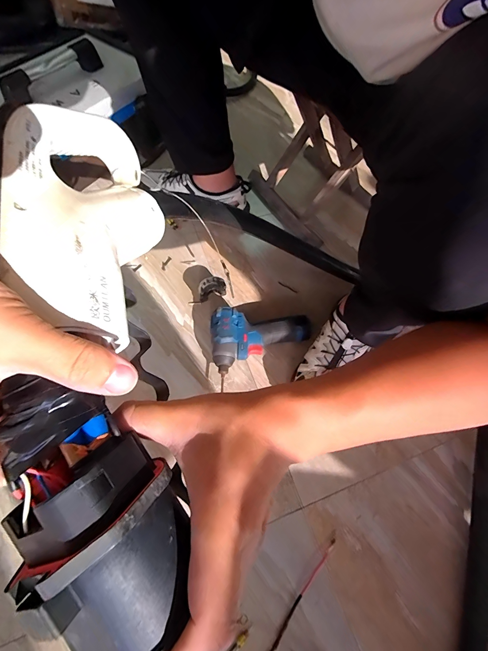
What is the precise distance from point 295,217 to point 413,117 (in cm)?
34.5

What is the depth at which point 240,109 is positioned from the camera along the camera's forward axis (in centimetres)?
96.9

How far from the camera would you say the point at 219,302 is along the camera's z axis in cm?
65.2

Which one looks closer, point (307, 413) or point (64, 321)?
point (64, 321)

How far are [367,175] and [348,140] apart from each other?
29.9 centimetres

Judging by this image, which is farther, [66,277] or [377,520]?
[377,520]

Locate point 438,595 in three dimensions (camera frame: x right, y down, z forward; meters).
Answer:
(0.289, 0.401, 0.453)

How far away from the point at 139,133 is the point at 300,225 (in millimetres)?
491

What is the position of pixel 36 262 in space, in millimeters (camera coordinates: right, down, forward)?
(-111, -34, 164)

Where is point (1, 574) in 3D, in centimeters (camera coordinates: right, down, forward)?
(-37.0, 38.0, 46.6)

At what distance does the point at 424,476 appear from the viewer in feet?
1.76

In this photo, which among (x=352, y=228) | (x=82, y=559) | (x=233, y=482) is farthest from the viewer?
(x=352, y=228)

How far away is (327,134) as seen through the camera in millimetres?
708

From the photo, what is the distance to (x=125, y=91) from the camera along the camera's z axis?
2.280ft

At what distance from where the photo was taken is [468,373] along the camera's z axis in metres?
0.21

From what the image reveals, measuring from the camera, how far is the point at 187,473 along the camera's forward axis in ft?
0.52

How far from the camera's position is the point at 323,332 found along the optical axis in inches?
21.72

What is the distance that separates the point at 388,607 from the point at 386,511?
123mm

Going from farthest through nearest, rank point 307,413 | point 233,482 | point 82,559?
point 307,413, point 233,482, point 82,559

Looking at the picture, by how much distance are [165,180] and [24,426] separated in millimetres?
676

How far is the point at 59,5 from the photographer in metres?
1.00

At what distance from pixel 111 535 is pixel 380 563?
0.52m

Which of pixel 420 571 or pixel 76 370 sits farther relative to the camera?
pixel 420 571
